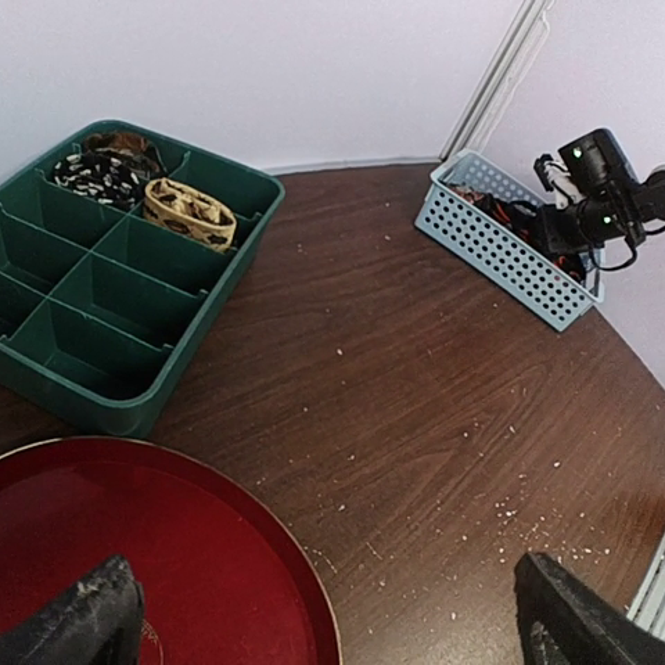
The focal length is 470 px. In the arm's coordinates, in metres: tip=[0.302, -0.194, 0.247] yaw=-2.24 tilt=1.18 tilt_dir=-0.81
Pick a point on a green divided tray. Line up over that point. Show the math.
Green divided tray: at (83, 329)
Where the gripper would land: (220, 644)
Error right in the image: about -0.136 m
Error up in the image: about 0.196 m
Image right, in the arm's axes = (cos(yaw), sin(yaw)) = (cos(-2.24), sin(-2.24)) = (-0.620, -0.784)
Image up, in the arm's axes = (-sin(yaw), cos(yaw)) = (0.784, -0.620)
Move = error right * image right + error up * image up = -0.136 * (-0.620, -0.784) + 0.196 * (0.784, -0.620) = (0.238, -0.015) m
Goal = tip + move = (0.302, -0.194) + (0.238, -0.015) = (0.540, -0.209) m
Distance to move = sqrt(0.238^2 + (-0.015)^2) = 0.238 m
Already lined up (within 0.02 m)? 0.238 >= 0.02, so no
